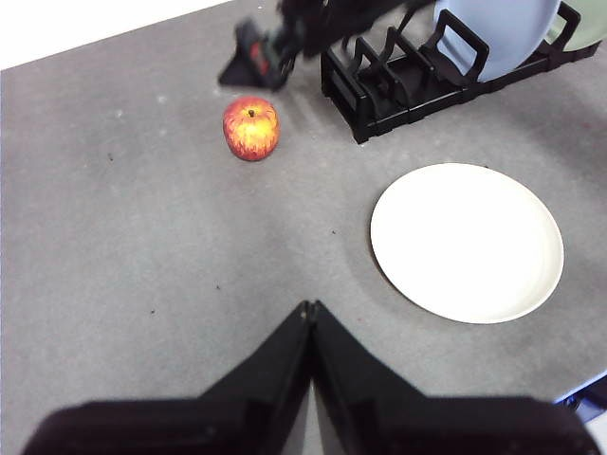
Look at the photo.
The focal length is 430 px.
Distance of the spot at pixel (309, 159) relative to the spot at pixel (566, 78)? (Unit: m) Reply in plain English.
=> From the spot at pixel (566, 78) to the spot at pixel (309, 159) it is 0.392 meters.
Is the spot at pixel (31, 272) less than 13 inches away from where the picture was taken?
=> No.
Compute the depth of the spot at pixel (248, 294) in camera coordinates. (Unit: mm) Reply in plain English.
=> The distance from the camera to the spot at pixel (248, 294) is 470 millimeters.
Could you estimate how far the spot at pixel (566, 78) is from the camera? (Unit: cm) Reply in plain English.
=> The spot at pixel (566, 78) has a depth from the camera of 61.9 centimeters.
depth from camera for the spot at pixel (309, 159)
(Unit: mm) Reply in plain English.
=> The distance between the lens and the spot at pixel (309, 159) is 568 millimeters.
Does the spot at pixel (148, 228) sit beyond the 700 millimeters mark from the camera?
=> No.
